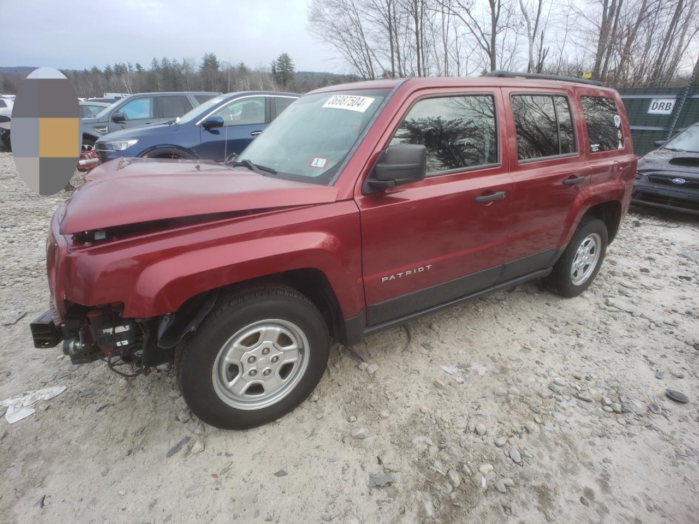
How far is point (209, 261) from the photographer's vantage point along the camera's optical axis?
1.73 metres

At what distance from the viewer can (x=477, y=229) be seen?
2631 mm

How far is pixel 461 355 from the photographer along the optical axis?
9.50 feet

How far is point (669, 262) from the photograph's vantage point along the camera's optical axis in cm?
465

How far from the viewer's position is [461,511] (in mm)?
1795

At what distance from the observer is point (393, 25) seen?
14.9 m

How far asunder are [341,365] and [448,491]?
112cm

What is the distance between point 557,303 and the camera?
366cm

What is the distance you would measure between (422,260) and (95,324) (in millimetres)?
1864

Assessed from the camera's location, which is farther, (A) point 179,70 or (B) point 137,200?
(A) point 179,70

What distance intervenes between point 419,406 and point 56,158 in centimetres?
309

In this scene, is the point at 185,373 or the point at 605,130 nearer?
the point at 185,373

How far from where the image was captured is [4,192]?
7.47 metres

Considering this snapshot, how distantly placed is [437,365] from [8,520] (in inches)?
98.8

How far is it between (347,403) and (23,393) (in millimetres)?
2129

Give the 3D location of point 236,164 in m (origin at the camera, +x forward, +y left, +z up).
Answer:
(2.74, 0.83, 0.72)

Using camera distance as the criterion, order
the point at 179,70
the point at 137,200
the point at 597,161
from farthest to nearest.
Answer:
the point at 179,70
the point at 597,161
the point at 137,200

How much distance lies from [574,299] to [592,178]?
4.01 feet

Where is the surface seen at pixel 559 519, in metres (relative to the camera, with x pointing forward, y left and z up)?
(1.76, -1.00, -1.22)

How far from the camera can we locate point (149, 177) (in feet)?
6.60

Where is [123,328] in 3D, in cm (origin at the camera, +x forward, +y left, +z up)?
(183, 112, -33)

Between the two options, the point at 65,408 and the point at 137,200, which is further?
the point at 65,408

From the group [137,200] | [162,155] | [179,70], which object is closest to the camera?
[137,200]
